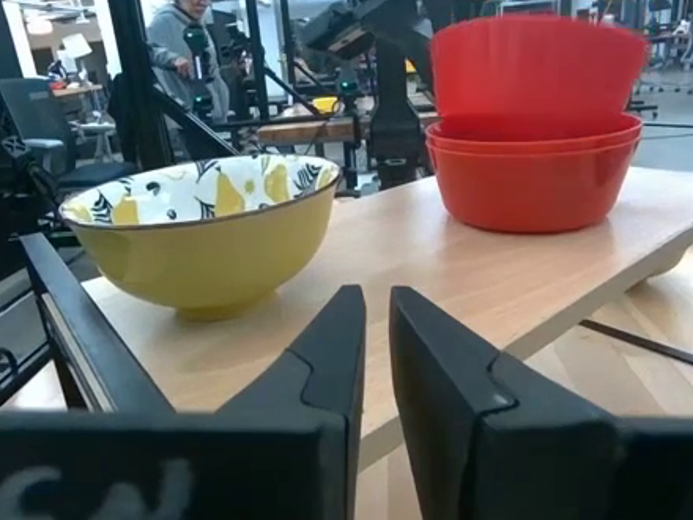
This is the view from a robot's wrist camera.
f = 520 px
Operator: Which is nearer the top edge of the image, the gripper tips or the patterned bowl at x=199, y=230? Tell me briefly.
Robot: The patterned bowl at x=199, y=230 is closer to the top edge than the gripper tips.
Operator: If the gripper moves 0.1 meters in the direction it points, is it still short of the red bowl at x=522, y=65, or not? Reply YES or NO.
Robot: YES
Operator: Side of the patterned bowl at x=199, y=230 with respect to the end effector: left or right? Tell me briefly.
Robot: Relative to the end effector, the patterned bowl at x=199, y=230 falls on the left.
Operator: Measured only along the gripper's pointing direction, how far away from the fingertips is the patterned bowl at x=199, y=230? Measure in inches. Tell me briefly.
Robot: To be level with the patterned bowl at x=199, y=230, the gripper must still advance 2.5 inches.
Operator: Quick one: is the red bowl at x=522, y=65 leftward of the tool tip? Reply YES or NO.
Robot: NO
